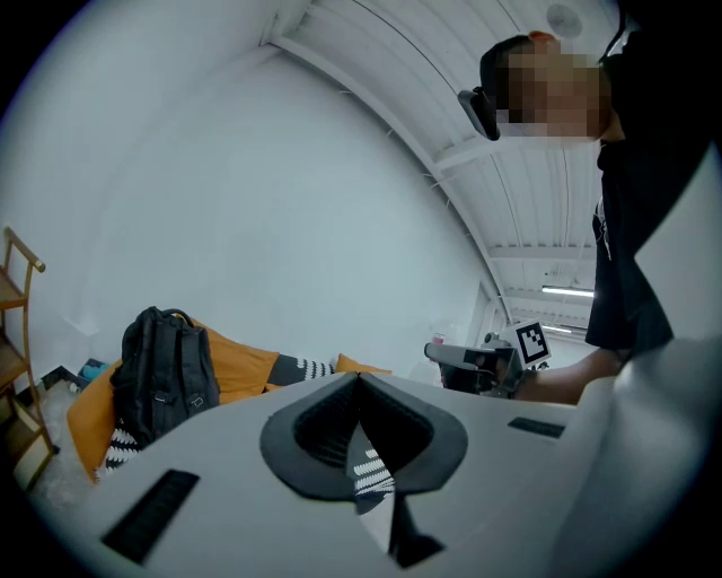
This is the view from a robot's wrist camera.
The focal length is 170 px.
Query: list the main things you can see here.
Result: backpack, orange sofa, wooden chair or shelf, person in a cap, square marker, ceiling lights, gripper
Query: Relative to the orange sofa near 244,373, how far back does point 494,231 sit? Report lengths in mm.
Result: 1341 millimetres
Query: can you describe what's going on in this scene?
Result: it's a fisheye view of a room with a plain white wall and a white beamed ceiling. a person in dark clothes and a cap stands on the right, next to a device with a black and white square marker. there's an orange seat with a bag on it on the left, and a pale gripper with dark jaws up close at the bottom.
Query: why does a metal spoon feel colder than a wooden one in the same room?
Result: metal conducts heat away from your hand faster than wood does.
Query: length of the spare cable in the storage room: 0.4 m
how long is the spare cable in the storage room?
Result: 0.4 m
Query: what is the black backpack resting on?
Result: the backpack is resting on the orange sofa.
